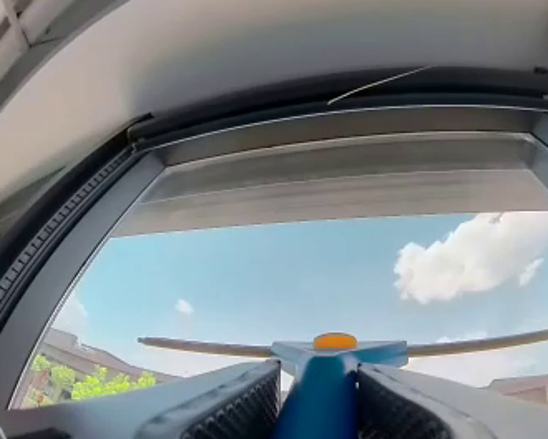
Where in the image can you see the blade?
[361,348]

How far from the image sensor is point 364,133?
414 mm

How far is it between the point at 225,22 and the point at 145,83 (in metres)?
0.231

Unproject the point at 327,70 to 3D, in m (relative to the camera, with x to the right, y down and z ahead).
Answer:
(0.094, -0.285, 0.432)

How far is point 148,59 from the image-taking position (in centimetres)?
47.6

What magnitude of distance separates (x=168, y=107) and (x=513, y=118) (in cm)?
69.9

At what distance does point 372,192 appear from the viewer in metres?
0.415

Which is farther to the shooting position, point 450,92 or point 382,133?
point 382,133

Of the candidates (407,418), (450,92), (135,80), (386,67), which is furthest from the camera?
(135,80)

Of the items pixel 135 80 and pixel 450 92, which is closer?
pixel 450 92

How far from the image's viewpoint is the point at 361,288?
325 millimetres

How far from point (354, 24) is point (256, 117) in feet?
0.799

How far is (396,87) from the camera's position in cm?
32.7

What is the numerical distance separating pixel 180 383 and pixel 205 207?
0.480 meters

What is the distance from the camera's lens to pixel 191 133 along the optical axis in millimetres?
432

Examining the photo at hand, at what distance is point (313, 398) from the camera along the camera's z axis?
8.3 centimetres

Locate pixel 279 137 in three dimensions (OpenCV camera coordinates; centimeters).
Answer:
(0.8, -15.1, 44.9)

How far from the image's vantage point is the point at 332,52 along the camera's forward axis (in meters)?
0.407
